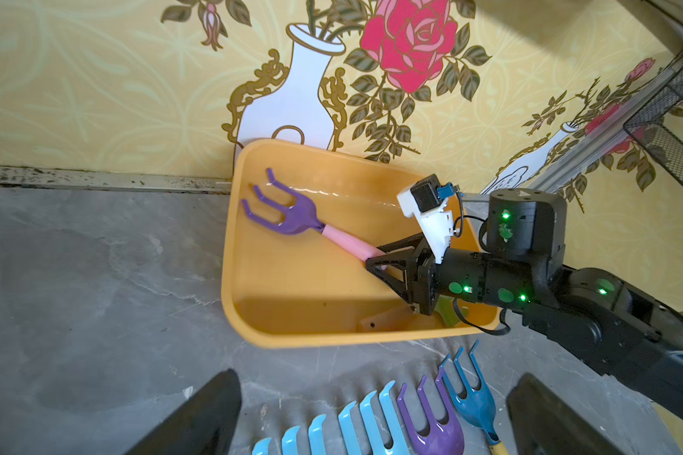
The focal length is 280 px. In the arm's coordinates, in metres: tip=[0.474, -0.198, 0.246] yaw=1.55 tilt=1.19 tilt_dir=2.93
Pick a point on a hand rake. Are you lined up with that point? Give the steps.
Hand rake: at (296, 217)
Where the gripper would land if lowered straight down: (263, 440)
Error right in the picture: about -0.011 m (measured in the arm's xy plane; from this camera angle, the point appears right of the landing spot)
Error up in the picture: about 0.233 m
Picture right, in the arm's axes = (cos(yaw), sin(yaw)) = (cos(1.55), sin(1.55)) = (0.021, 1.000)
Picture up, in the arm's axes = (-sin(yaw), cos(yaw)) = (-1.000, 0.021)
Move = error right * picture right + error up * picture up = -0.011 * (0.021, 1.000) + 0.233 * (-1.000, 0.021) = (-0.233, -0.006) m
New position = tip + move = (0.474, -0.198) + (-0.233, -0.006) = (0.241, -0.204) m
Length of the move = sqrt((-0.233)^2 + (-0.006)^2) = 0.233 m
Lined up (within 0.02 m)? 0.233 >= 0.02, so no
